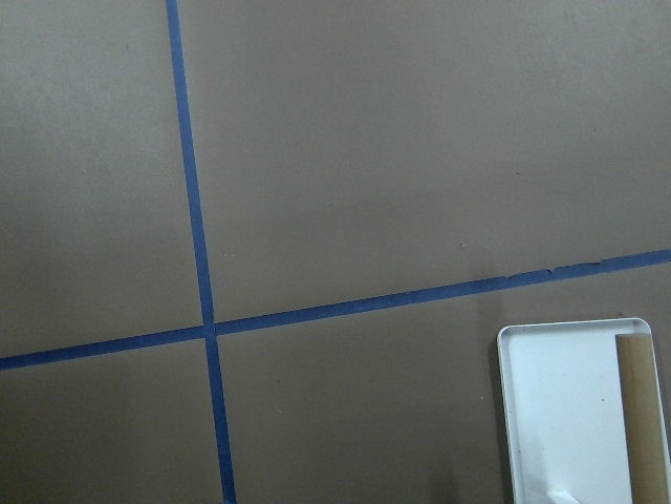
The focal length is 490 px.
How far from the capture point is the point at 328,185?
0.395m

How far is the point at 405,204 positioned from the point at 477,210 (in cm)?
5.6

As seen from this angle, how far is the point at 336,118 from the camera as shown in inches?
15.80

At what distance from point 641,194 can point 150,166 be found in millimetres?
392

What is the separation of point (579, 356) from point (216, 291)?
0.281 meters

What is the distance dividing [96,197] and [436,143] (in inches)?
11.33

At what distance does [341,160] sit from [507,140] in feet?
0.434

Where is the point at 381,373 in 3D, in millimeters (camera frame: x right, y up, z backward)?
(34, -90, -372)

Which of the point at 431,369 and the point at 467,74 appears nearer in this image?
the point at 431,369

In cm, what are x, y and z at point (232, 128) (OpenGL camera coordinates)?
(-8.7, 10.6, -41.0)

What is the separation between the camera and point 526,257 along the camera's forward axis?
371 millimetres

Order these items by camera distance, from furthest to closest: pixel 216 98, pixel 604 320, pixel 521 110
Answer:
pixel 216 98 > pixel 521 110 > pixel 604 320

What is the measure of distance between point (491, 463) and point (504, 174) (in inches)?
8.53

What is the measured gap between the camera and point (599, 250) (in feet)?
1.201

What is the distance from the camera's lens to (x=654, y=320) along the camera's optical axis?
356 millimetres

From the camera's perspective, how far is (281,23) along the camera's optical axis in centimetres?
41.7

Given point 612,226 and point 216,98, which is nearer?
point 612,226

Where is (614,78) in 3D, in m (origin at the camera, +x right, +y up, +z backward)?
(0.219, 0.138, -0.381)

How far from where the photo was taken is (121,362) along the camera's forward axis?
394mm

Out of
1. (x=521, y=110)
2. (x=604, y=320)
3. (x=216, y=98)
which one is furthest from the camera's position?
(x=216, y=98)

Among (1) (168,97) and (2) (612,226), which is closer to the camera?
(2) (612,226)

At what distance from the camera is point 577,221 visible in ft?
1.216

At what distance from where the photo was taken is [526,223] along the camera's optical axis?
1.229 ft
